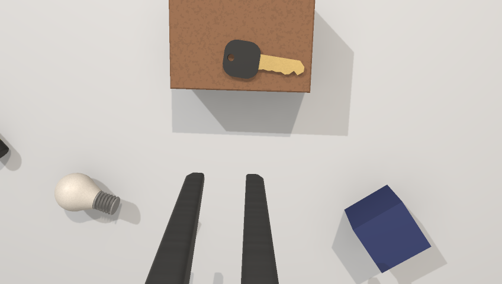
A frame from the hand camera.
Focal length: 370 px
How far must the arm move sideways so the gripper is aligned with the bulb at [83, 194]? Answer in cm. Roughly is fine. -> Left: 11cm.
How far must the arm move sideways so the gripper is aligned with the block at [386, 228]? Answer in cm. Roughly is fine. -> Right: 9cm.
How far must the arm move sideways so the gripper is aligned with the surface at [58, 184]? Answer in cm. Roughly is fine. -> Left: 13cm.
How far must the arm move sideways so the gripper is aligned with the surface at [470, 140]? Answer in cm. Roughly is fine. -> Right: 16cm.
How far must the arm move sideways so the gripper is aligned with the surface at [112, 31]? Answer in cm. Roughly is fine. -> Left: 9cm.
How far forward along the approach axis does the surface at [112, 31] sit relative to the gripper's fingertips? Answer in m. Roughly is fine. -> 0.15m.
